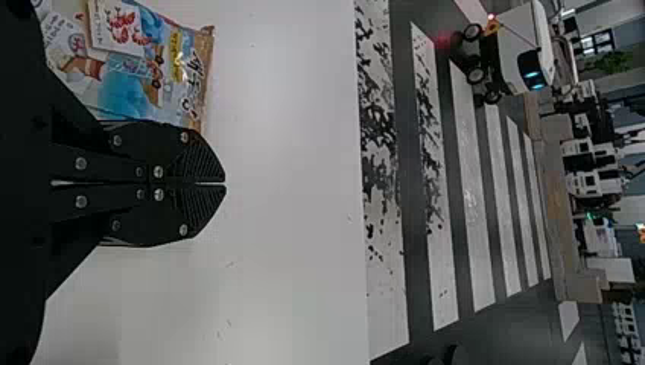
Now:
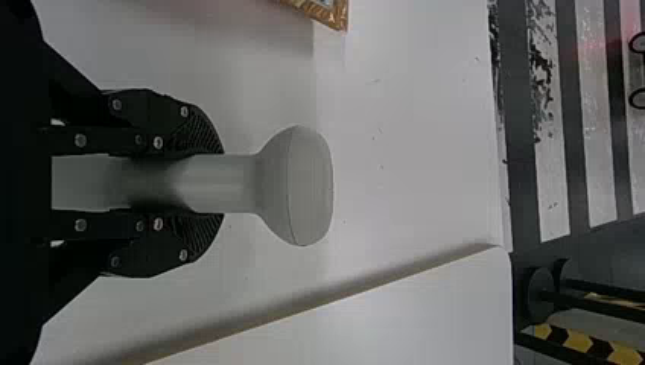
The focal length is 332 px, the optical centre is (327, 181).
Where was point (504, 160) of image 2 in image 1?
[400, 251]
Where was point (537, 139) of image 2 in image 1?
[429, 230]
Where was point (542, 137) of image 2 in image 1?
[433, 229]
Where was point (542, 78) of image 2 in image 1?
[432, 176]
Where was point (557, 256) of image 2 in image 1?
[448, 342]
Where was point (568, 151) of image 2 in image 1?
[454, 241]
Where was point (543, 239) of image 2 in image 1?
[436, 327]
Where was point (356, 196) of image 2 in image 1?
out of view
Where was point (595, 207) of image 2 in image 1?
[478, 292]
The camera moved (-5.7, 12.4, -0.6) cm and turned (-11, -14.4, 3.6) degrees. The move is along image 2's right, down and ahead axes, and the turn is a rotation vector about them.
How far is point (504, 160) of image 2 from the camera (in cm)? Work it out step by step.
Same point in image 1: (400, 251)
Lens distortion: small
Without the rotation = (400, 251) rotated by (11, 14.4, -3.6) degrees = (495, 182)
Parallax in y = 182 - 160 = 22 px
Pixels from centre = 182 - 181 = 1 px
Depth = (focal length * move down - pixels from centre * move ahead) / parallax = (332 * 12.4 - 1 * (-0.6)) / 22 = (4116.8 - (-0.6)) / 22 = 4117.4 / 22 = 187.2 cm
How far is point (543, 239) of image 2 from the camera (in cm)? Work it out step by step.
Same point in image 1: (436, 327)
Lens distortion: small
Without the rotation = (436, 327) rotated by (11, 14.4, -3.6) degrees = (536, 259)
Parallax in y = 259 - 239 = 20 px
Pixels from centre = 259 - 181 = 78 px
Depth = (focal length * move down - pixels from centre * move ahead) / parallax = (332 * 12.4 - 78 * (-0.6)) / 20 = (4116.8 - (-46.8)) / 20 = 4163.6 / 20 = 208.2 cm
